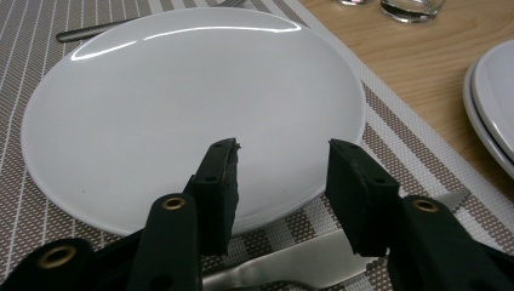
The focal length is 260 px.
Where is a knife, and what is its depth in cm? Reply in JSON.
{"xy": [291, 267], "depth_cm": 11.2}
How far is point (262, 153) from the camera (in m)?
0.149
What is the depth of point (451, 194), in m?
0.135
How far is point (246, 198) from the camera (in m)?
0.130
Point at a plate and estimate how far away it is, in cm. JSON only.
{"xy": [187, 103], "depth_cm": 17.3}
